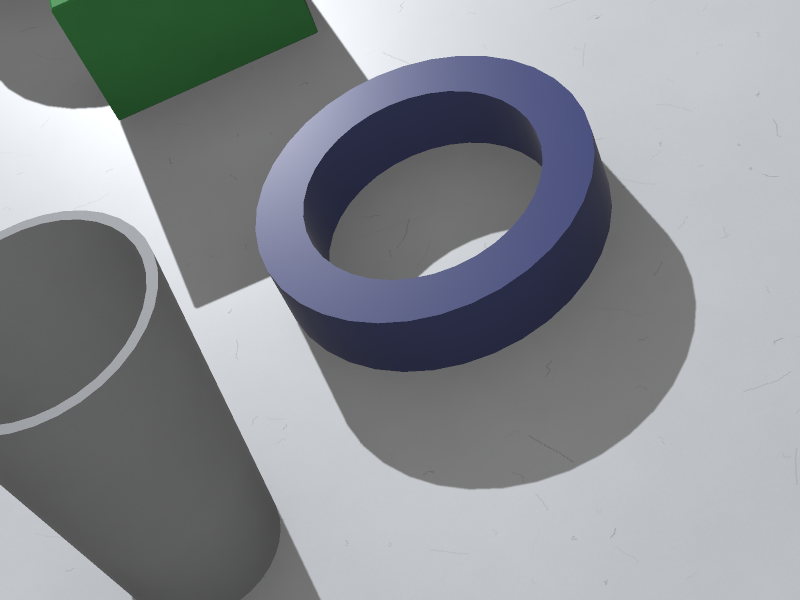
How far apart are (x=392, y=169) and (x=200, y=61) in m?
0.10

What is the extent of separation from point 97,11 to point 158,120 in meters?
0.05

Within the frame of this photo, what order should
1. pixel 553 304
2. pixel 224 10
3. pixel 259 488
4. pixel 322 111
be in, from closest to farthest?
pixel 259 488
pixel 553 304
pixel 322 111
pixel 224 10

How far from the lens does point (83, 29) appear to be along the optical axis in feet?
1.91

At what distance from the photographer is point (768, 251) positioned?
0.49 m

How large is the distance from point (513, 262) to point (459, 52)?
12.5 cm

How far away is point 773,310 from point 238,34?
22.9 cm

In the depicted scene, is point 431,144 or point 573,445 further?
point 431,144

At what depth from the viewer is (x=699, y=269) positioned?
489mm

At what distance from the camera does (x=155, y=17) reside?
1.926ft

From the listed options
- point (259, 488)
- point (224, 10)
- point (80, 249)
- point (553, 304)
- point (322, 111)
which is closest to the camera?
point (80, 249)

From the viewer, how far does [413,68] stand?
0.55m

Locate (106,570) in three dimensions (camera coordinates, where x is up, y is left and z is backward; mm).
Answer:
(-72, 78, -449)

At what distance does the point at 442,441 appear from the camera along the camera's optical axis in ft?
1.57

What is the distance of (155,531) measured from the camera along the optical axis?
0.43 meters

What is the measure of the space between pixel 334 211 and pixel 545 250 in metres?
0.09

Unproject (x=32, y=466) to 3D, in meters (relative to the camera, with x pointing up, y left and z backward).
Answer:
(-0.039, 0.086, -0.395)

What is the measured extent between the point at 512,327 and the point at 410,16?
15.9 centimetres

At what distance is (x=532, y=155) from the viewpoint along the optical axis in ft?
1.76

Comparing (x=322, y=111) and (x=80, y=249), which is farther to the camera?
(x=322, y=111)

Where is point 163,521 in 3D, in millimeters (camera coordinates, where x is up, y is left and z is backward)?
(-56, 60, -426)

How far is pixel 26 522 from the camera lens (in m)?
0.51

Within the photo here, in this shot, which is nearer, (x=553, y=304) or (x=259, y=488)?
(x=259, y=488)
